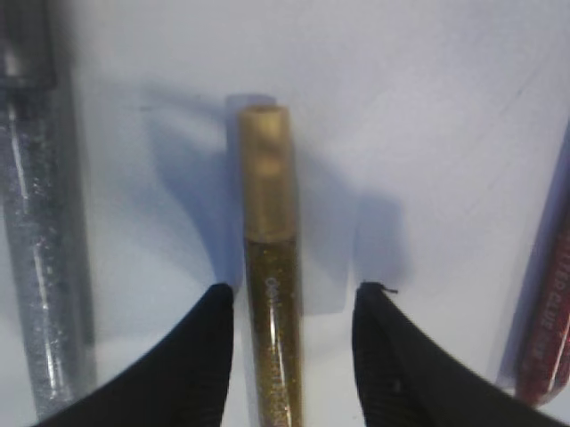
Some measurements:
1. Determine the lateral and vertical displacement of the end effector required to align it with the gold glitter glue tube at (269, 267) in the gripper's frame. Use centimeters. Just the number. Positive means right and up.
(-0.6, 1.7)
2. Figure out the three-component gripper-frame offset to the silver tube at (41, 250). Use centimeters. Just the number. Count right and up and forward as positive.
(-6.0, 2.4, -0.7)
